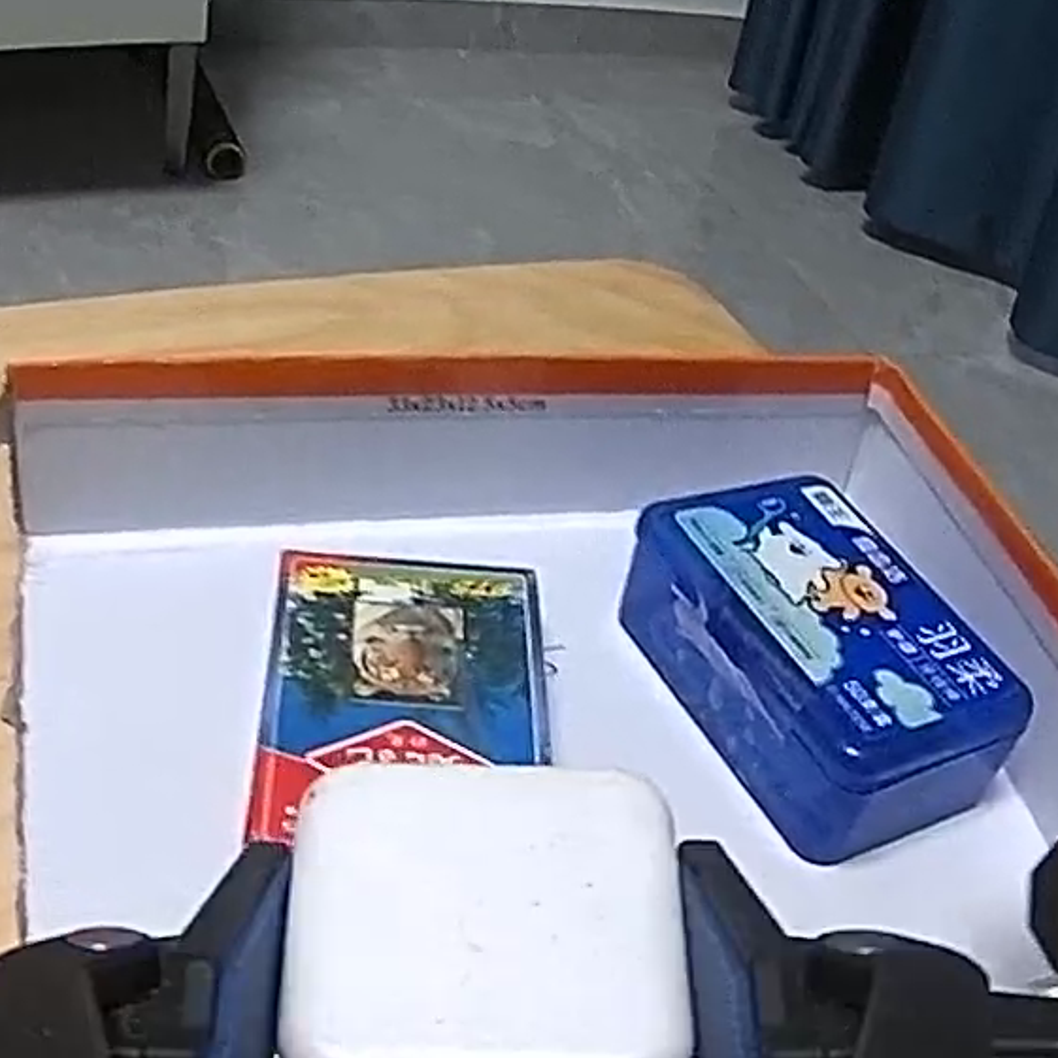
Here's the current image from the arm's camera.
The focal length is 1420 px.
Taking min over x of the image's centre point and the blue tin at (823, 711), which would be picked, the centre or the object?
(A) the centre (B) the object
A
Suppose a leash fixed at the camera lets a toy go as far as the white charger block at (483, 947) at most. Could the toy get to the red-and-blue card pack?
(A) yes (B) no
B
Would cropping away the right half of the photo leave the part of the orange-rimmed white tray at (762, 964) in it?
(A) yes (B) no
B
The orange-rimmed white tray at (762, 964) would fall on which page of a book spread, left or right, if the image is printed mirrored?
(A) left (B) right
A
Treated as a south-up map, would the red-and-blue card pack lie to the north of the white charger block at (483, 947)?
(A) yes (B) no
B
